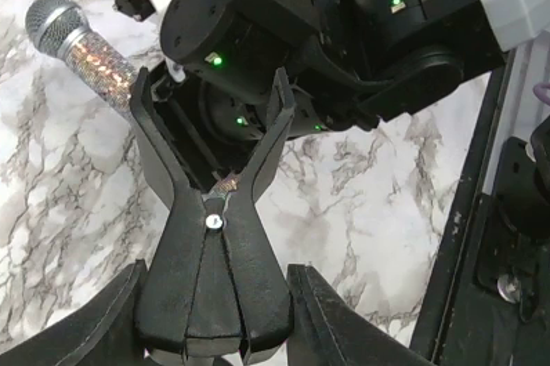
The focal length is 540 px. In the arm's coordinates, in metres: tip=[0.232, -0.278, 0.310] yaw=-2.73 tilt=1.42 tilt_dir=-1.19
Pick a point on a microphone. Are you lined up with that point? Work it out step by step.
Microphone: at (58, 29)
Spot straight below the gripper: (225, 280)
Error right in the picture: about -0.113 m
Error up in the picture: about 0.291 m
Picture right, in the arm's axes = (cos(yaw), sin(yaw)) = (cos(-2.73), sin(-2.73)) = (-0.916, -0.400)
Picture up, in the arm's axes = (-sin(yaw), cos(yaw)) = (0.400, -0.916)
Move = error right * picture right + error up * picture up = -0.113 * (-0.916, -0.400) + 0.291 * (0.400, -0.916) = (0.220, -0.221) m
New position = tip + move = (0.232, -0.278) + (0.220, -0.221) = (0.452, -0.499) m
Distance to move = sqrt(0.220^2 + (-0.221)^2) = 0.312 m
Lined up (within 0.02 m)? 0.312 >= 0.02, so no
